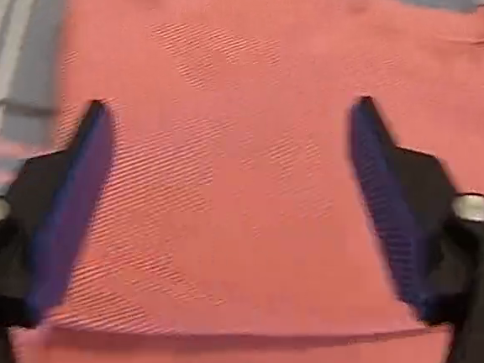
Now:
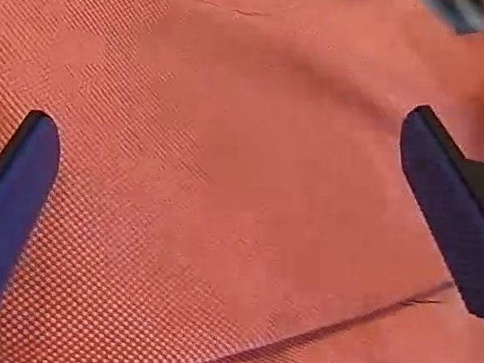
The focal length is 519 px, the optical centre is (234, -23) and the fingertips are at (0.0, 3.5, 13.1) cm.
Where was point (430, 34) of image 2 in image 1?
out of view
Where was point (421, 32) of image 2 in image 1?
out of view
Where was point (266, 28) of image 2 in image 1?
[480, 100]
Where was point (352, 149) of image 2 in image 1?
out of view
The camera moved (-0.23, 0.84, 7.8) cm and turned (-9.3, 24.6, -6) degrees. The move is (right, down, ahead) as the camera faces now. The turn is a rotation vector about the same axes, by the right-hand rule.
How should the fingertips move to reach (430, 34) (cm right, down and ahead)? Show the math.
Match in image 1: out of view, so can't triangulate
Depth ~ 29.9 cm
Right of the camera ~ 12.0 cm
Down from the camera ~ 3.5 cm
Offset = (right, down, depth) - fingertips = (12.0, 3.5, 29.9) - (0.0, 3.5, 13.1) = (12.0, 0.0, 16.8) cm
Between the fingers? no
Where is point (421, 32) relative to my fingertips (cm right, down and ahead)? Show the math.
Match in image 1: out of view, so can't triangulate
Depth ~ 29.3 cm
Right of the camera ~ 11.1 cm
Down from the camera ~ 3.3 cm
Offset = (right, down, depth) - fingertips = (11.1, 3.3, 29.3) - (0.0, 3.5, 13.1) = (11.1, -0.2, 16.2) cm
Between the fingers? no
